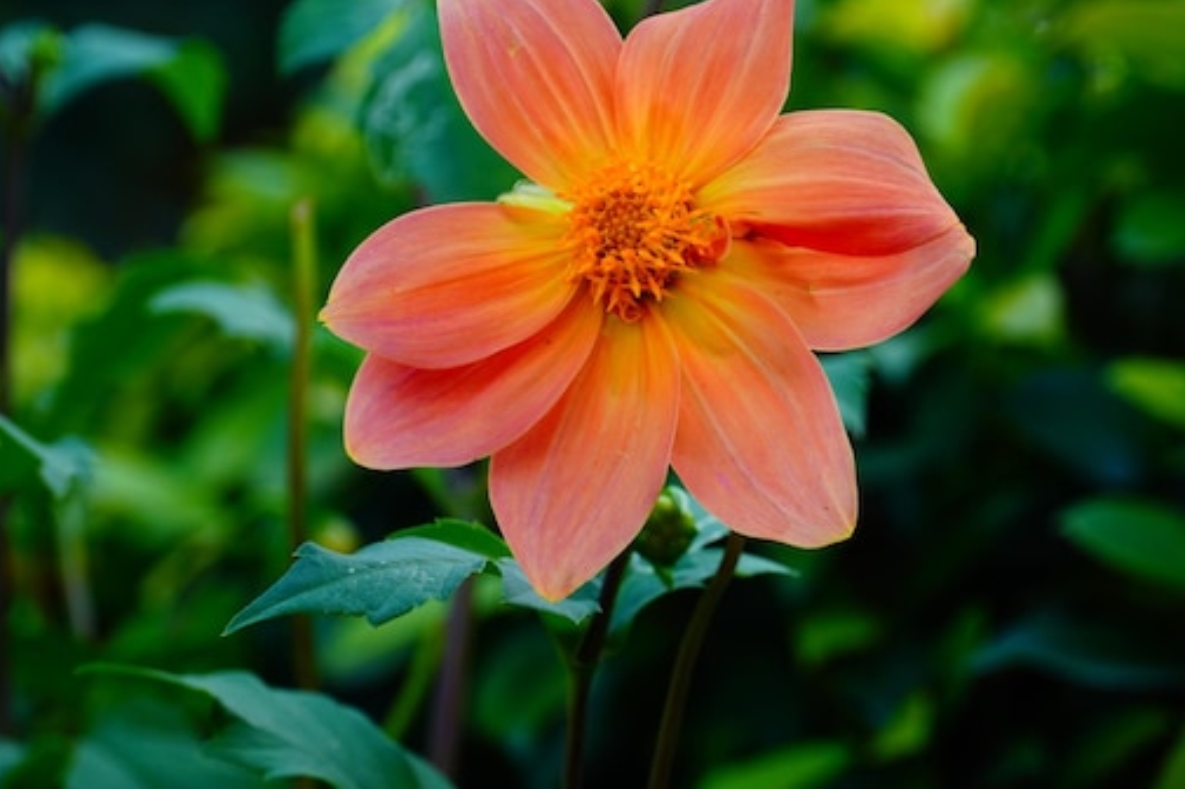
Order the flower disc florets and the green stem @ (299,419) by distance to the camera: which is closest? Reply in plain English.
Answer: It looks like the flower disc florets is nearer.
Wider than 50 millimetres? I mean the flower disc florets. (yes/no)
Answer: No
